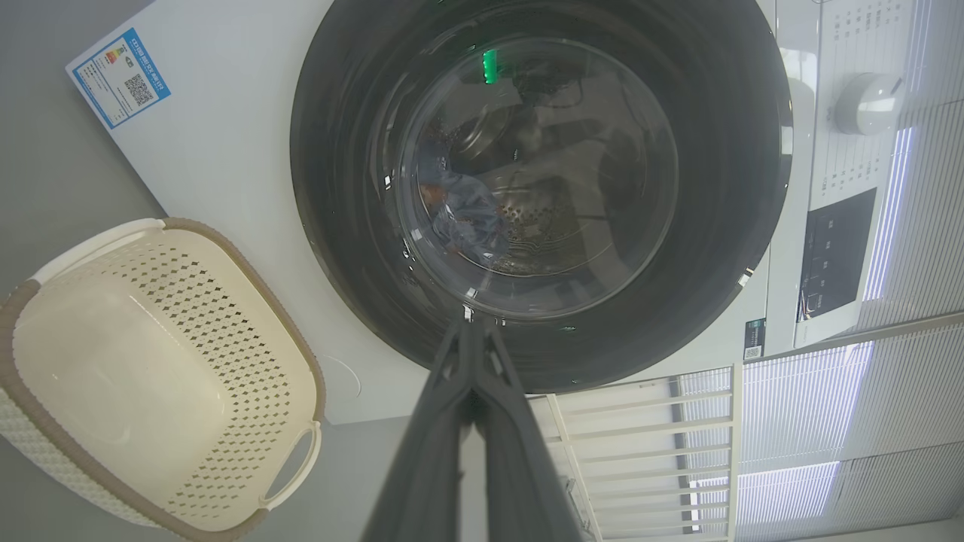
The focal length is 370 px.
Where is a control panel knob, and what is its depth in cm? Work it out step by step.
Pixel: (866, 102)
Edge pixels: (863, 135), (868, 72)
Apparent size = sqrt((868 - 863)^2 + (135 - 72)^2) = 63 px
True size: about 5.5 cm
Distance = focal length * true size / apparent size = 370 * 5.5 / 63 = 32.3 cm
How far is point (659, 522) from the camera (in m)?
2.287
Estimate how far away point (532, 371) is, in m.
0.465
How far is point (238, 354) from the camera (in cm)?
47.3
